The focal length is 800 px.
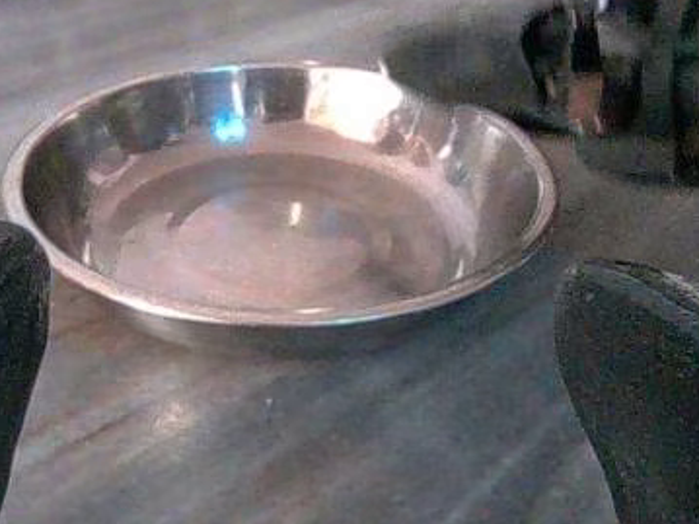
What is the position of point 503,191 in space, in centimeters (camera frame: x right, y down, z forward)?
(4.5, -2.1, 24.3)

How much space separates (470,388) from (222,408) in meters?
0.059

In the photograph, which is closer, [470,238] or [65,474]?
[65,474]

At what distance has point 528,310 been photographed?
0.216 meters

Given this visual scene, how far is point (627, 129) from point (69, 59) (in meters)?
0.262

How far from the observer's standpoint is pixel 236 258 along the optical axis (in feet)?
0.757

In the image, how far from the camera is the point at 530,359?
0.203 metres

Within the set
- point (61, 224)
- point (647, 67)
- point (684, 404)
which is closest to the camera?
point (684, 404)

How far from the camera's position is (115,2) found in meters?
0.436

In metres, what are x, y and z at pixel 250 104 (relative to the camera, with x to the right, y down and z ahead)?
(-0.037, -0.058, 0.288)

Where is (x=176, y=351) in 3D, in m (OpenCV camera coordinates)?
(-0.043, 0.022, 0.196)

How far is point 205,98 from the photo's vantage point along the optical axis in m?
0.282

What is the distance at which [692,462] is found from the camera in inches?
3.15

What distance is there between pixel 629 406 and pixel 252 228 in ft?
0.543

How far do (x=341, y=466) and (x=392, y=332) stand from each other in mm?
36

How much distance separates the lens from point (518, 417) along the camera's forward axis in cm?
18.9

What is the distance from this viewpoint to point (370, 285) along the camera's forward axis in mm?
225

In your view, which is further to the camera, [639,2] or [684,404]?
[639,2]

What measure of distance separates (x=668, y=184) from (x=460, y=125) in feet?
0.244

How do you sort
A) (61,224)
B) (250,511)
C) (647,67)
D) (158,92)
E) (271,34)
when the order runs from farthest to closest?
(271,34)
(158,92)
(61,224)
(647,67)
(250,511)

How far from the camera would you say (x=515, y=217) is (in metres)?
0.229

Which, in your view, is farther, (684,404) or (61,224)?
(61,224)

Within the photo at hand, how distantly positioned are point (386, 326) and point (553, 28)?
0.320ft
